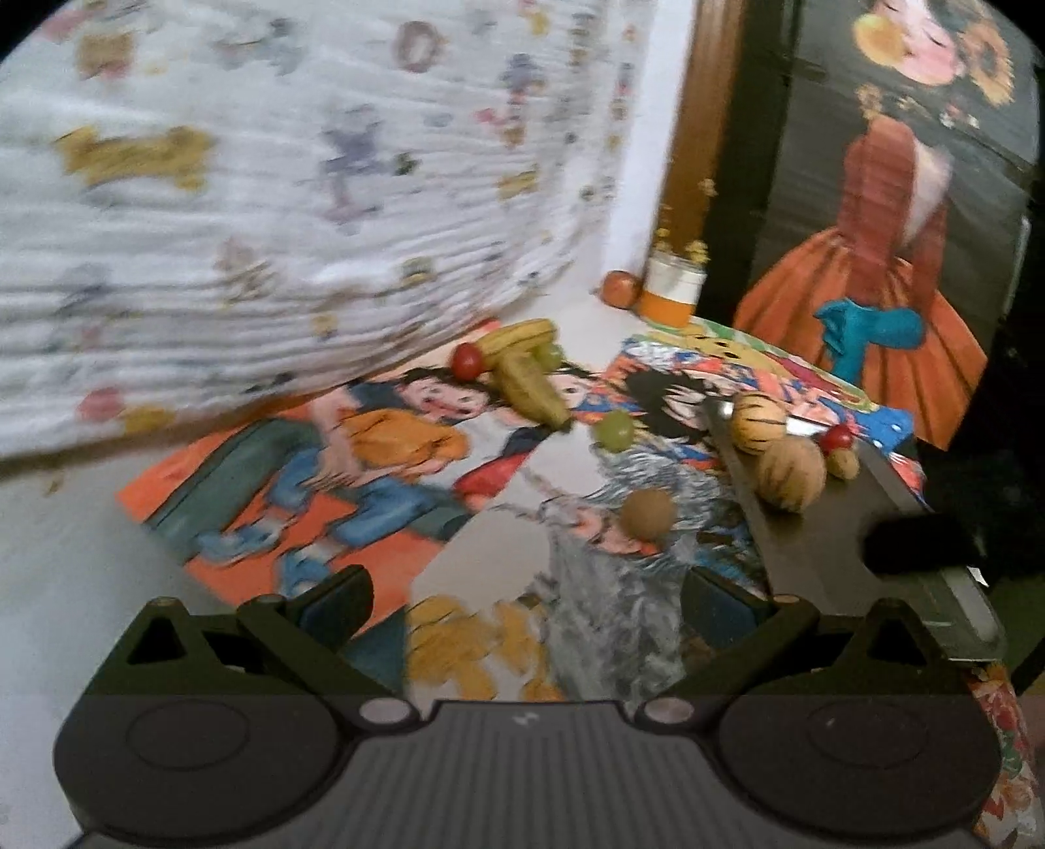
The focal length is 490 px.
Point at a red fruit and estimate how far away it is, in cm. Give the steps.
Position in the image: (466, 364)
Endpoints: (462, 342), (469, 381)
Apparent span = √((469 - 462)² + (381 - 342)²) = 40 px
Actual span ≈ 3.1 cm
Distance = focal length · actual span / apparent span = 490 · 3.1 / 40 = 38.0 cm
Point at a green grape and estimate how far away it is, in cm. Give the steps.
Position in the image: (614, 432)
Endpoints: (600, 445), (632, 418)
Apparent span = √((632 - 600)² + (445 - 418)²) = 42 px
Actual span ≈ 2.8 cm
Distance = focal length · actual span / apparent span = 490 · 2.8 / 42 = 32.7 cm
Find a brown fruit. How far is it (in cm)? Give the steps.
Position in the image: (647, 511)
Endpoints: (636, 538), (660, 489)
Apparent span = √((660 - 636)² + (538 - 489)²) = 55 px
Actual span ≈ 2.8 cm
Distance = focal length · actual span / apparent span = 490 · 2.8 / 55 = 24.9 cm
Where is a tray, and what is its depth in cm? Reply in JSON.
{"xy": [810, 552], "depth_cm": 26.2}
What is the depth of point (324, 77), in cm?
16.8
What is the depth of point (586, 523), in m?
0.246
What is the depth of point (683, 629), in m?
0.186
